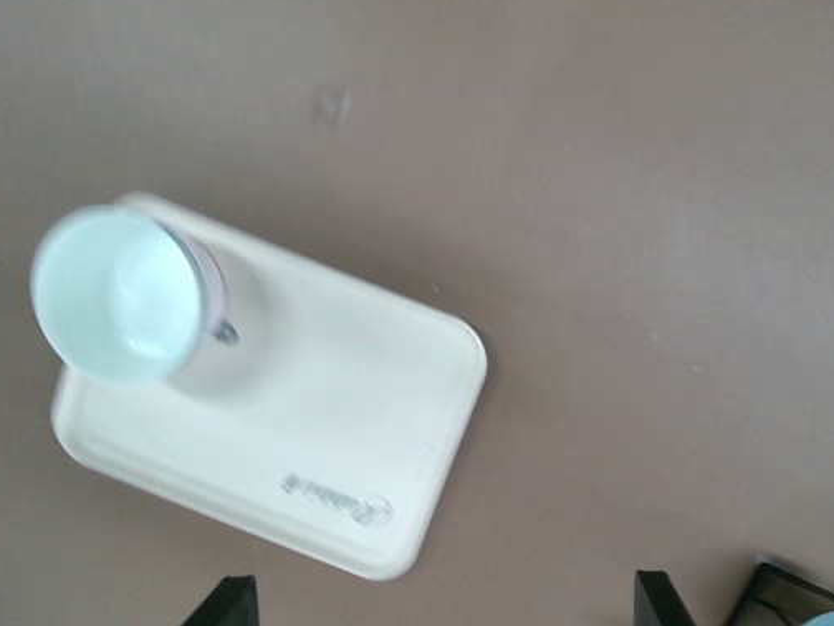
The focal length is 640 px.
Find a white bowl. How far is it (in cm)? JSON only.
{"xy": [123, 295], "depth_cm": 48.0}
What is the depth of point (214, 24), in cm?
46.0
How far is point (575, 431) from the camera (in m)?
0.487
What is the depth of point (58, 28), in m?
0.470
